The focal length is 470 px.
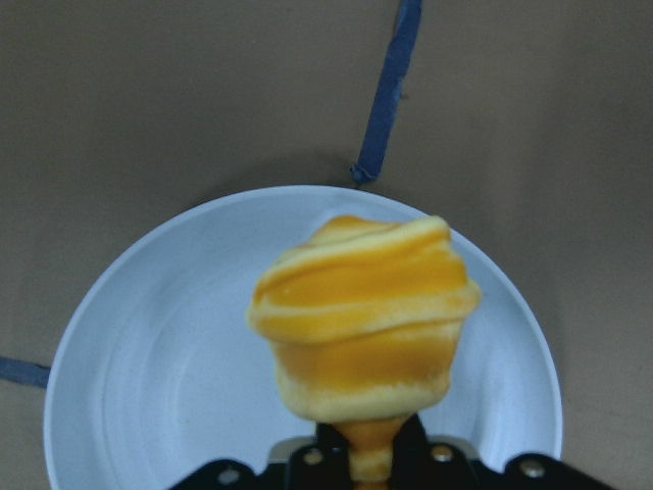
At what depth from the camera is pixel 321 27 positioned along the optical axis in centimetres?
18.8

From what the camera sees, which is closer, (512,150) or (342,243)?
(342,243)

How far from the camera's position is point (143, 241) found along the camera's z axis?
170 millimetres

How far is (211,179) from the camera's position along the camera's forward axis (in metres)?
0.195

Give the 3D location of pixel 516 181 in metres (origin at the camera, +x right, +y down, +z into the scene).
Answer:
(0.078, -0.027, 0.198)

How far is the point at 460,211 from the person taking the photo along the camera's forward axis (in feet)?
0.652

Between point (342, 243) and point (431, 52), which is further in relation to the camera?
point (431, 52)

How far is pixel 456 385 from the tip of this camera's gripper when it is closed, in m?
0.062

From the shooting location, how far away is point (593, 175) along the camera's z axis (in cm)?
19.8

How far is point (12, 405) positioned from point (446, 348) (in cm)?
19.3

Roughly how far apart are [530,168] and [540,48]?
48 mm

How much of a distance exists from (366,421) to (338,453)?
0.011m

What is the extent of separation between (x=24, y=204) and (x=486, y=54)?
0.198 m

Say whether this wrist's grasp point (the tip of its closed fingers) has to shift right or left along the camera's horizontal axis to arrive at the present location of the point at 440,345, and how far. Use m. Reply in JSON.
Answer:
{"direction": "right", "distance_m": 0.018}

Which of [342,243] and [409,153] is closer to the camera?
[342,243]

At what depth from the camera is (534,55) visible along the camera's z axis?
0.627 feet

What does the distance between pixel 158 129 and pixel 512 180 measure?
5.78 inches

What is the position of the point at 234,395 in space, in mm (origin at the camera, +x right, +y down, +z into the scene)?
(-41, 65, 204)

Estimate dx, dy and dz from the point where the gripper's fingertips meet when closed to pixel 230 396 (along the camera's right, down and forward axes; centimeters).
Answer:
(-5.4, 0.8, 4.4)

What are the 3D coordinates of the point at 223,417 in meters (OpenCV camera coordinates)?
(-0.045, 0.074, 0.206)

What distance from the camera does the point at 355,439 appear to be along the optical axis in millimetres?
122

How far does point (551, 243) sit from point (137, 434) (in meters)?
0.194

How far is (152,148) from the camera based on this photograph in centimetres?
19.3

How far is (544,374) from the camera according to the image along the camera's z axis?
0.598 ft

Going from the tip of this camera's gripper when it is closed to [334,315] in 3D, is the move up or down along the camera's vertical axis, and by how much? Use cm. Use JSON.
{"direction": "up", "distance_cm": 3.9}
